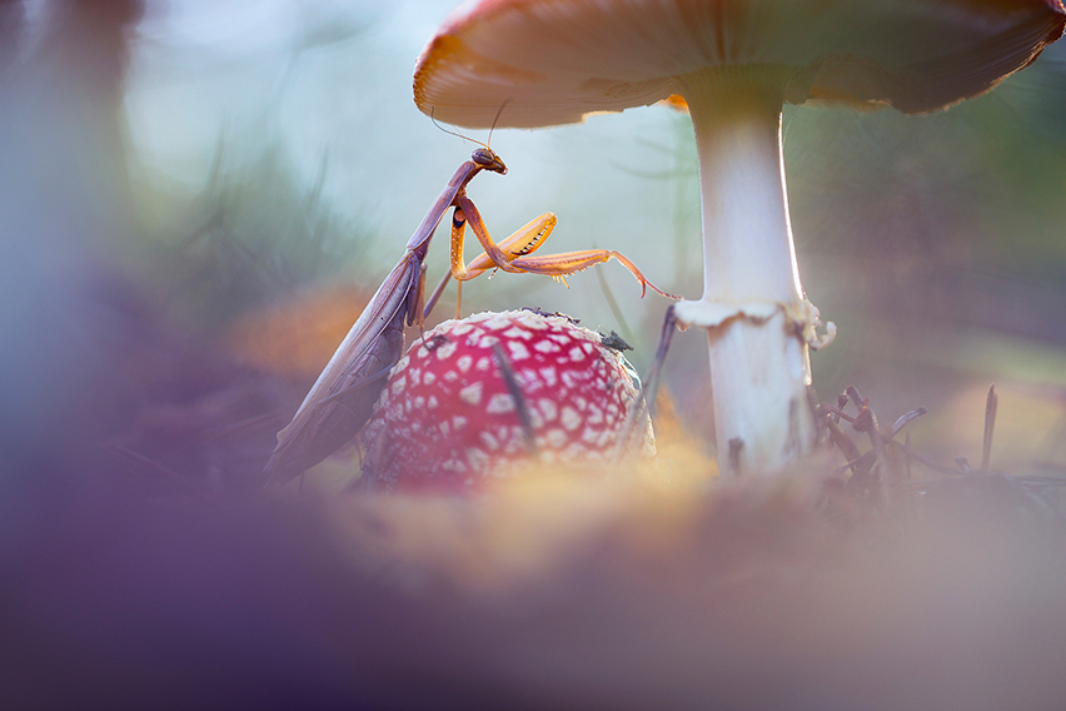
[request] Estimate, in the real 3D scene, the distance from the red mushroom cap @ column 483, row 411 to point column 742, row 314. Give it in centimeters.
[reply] 5.1
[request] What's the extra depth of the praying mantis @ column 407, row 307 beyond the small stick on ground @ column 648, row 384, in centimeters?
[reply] 4.9
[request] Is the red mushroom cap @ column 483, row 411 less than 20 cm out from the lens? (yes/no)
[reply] Yes.
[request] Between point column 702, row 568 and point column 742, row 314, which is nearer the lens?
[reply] point column 702, row 568
